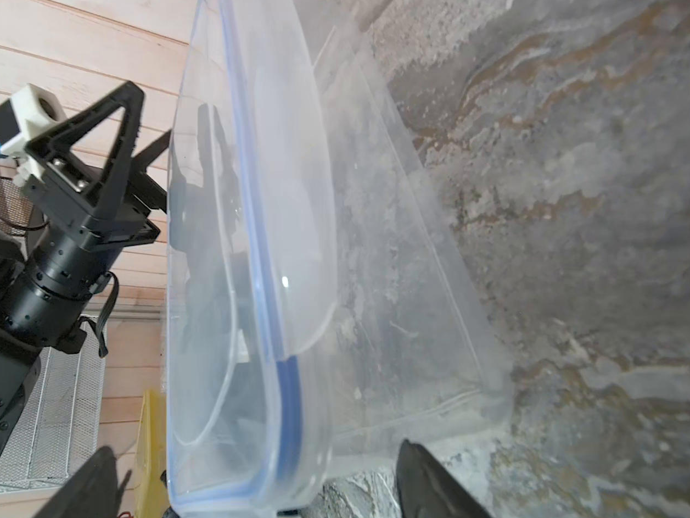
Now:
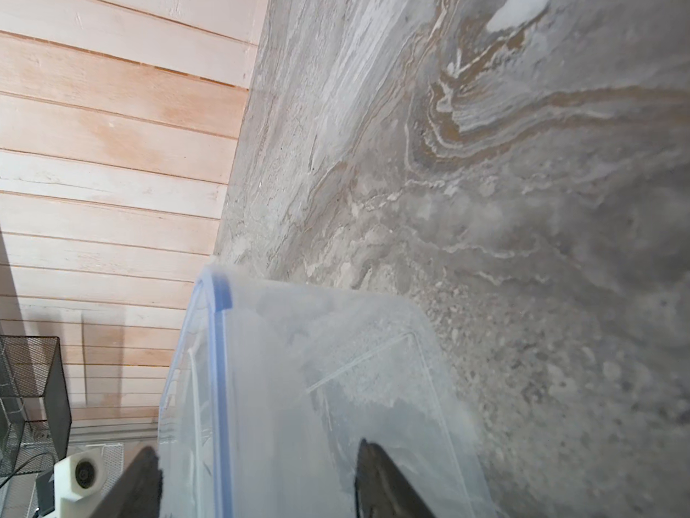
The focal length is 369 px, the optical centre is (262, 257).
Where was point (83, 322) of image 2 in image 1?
hidden
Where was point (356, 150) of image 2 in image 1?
out of view
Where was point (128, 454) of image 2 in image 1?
[110, 329]
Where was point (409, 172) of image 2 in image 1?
out of view
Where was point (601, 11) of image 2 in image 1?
out of view
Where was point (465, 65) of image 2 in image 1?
out of view
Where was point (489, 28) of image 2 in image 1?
out of view
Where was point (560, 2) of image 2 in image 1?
out of view
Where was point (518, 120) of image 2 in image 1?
out of view
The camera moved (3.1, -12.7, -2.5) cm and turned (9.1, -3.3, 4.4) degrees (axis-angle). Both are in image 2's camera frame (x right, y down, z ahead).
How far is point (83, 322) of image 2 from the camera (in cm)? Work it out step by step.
Same point in image 1: hidden, so can't triangulate
Estimated depth ≈ 74.8 cm
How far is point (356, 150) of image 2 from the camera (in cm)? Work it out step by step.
Same point in image 1: out of view, so can't triangulate
Estimated depth ≈ 20.4 cm
